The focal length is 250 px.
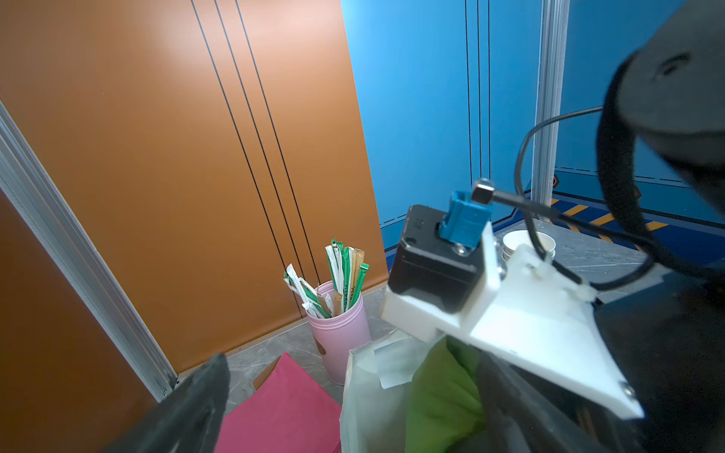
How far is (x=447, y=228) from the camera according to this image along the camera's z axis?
112 mm

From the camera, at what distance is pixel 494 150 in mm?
774

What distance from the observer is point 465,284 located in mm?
101

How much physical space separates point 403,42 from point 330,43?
180 mm

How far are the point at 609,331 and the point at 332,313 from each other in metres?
0.443

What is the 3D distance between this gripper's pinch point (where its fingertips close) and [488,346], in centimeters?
6.4

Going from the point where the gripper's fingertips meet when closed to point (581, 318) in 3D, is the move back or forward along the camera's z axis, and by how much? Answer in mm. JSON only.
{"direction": "forward", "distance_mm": 25}

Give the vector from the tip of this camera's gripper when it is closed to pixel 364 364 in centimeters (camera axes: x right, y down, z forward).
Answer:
(1.1, 7.1, 13.8)

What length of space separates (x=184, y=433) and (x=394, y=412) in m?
0.228

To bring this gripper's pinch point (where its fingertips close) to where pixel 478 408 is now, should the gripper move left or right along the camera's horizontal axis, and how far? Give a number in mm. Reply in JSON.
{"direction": "right", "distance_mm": 64}

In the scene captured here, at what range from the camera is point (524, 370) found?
115 millimetres

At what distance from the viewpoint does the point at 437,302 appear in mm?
104

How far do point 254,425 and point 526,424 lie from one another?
48.0 centimetres

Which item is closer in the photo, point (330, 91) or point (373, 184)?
point (330, 91)

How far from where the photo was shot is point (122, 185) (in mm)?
484

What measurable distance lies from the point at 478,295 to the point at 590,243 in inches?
33.00

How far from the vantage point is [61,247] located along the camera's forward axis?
450 mm

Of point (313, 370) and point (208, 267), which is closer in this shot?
point (313, 370)

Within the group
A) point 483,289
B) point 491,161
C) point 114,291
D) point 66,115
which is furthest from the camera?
point 491,161

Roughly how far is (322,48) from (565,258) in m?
0.761

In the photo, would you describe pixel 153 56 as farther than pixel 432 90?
No

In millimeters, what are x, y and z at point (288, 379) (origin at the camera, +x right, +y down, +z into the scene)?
(-118, 269, 462)

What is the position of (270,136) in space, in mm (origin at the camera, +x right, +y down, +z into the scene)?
(-178, -171, 548)

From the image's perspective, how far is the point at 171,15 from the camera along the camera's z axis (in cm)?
44.0

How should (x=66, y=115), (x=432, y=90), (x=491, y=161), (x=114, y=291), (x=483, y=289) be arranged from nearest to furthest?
(x=483, y=289) → (x=66, y=115) → (x=114, y=291) → (x=432, y=90) → (x=491, y=161)

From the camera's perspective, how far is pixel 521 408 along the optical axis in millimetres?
70

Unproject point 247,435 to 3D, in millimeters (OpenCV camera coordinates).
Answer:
(-167, 317, 402)
